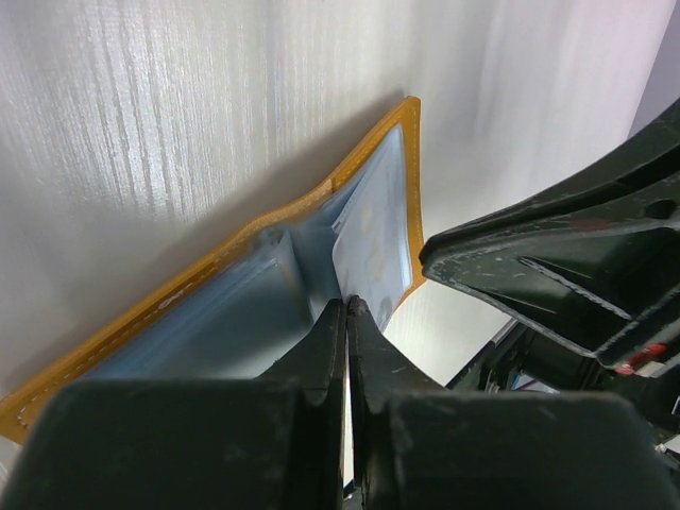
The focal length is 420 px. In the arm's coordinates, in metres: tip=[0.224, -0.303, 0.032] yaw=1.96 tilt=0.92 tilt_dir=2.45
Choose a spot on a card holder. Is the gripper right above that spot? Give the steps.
Card holder: pixel (227, 316)
Spot straight below the gripper: (308, 289)
Error right in the image ≈ -0.043 m
Error up in the image ≈ 0.018 m (measured in the arm's xy plane; from this camera angle, the point appears below the landing spot)
Image right, in the arm's axes = (cos(yaw), sin(yaw)) = (cos(1.96), sin(1.96)) = (-0.379, 0.925)
Image up, in the arm's axes = (-sin(yaw), cos(yaw)) = (-0.925, -0.379)
Move = error right × image right + error up × image up = -0.043 × (-0.379, 0.925) + 0.018 × (-0.925, -0.379) = (0.000, -0.047) m
Goal = tip + move = (0.224, -0.303) + (0.000, -0.047) = (0.224, -0.350) m
Distance to move = √(0.000² + (-0.047)²) = 0.047 m
Lined up (within 0.02 m)? 0.047 ≥ 0.02, so no
